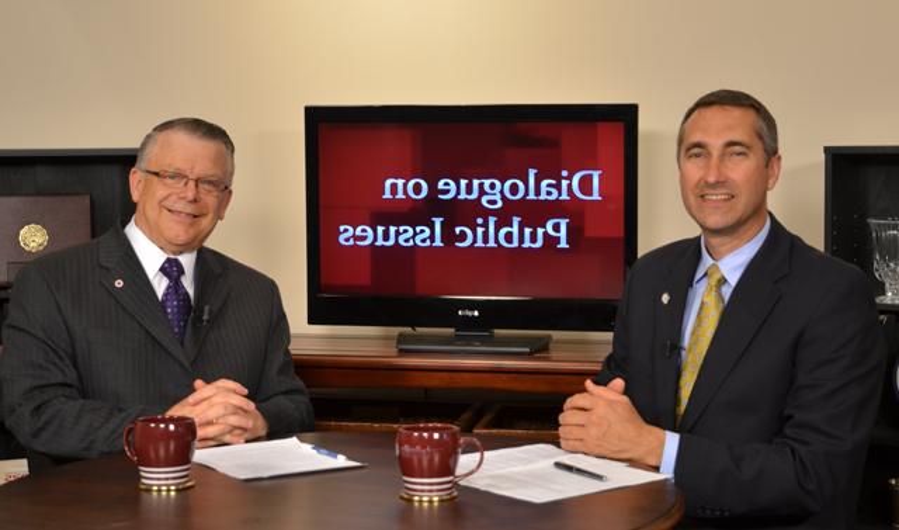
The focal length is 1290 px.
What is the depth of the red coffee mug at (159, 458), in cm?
210.5
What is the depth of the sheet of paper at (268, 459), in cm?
233.8
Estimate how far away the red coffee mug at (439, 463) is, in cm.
201.6
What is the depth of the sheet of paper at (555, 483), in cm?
223.4
